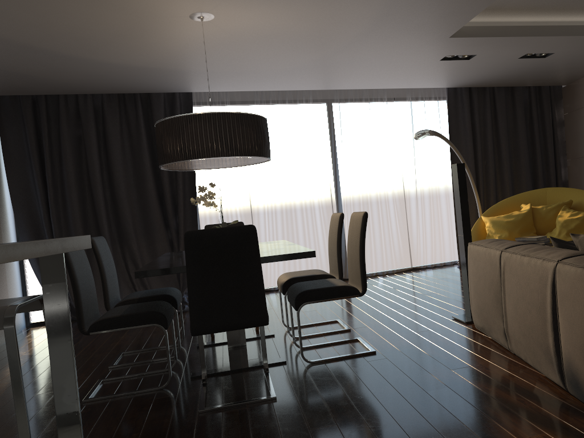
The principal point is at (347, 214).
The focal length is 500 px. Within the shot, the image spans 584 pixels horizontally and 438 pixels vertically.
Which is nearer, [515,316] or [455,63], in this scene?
[515,316]

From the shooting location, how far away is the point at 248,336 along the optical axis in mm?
4182

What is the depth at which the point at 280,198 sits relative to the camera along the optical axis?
6549 millimetres

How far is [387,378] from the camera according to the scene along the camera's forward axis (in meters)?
2.89

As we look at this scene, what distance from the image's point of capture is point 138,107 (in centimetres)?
581

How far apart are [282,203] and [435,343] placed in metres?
3.53

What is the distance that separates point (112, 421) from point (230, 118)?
193 centimetres

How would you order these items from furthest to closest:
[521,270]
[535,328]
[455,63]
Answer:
[455,63] > [521,270] > [535,328]

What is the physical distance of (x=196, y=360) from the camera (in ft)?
12.0

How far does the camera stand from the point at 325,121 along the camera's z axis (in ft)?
22.4

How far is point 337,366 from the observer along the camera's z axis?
3192mm

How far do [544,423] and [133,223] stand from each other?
16.5 feet

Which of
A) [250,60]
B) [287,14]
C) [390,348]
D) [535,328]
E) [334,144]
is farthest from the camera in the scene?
[334,144]

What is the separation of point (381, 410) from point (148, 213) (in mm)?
4346

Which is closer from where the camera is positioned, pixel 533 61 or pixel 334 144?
pixel 533 61

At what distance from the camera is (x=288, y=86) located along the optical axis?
5.97 metres

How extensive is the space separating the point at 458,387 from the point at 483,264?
97 centimetres

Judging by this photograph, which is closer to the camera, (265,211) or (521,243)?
(521,243)

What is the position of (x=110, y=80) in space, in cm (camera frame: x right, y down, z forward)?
(-237, -134, 503)

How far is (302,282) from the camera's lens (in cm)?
369

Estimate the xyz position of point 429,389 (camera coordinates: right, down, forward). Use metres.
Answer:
(0.44, 0.93, 2.67)

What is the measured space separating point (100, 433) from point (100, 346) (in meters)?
2.10

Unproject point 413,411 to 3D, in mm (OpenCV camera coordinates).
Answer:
(319, 949, 2411)
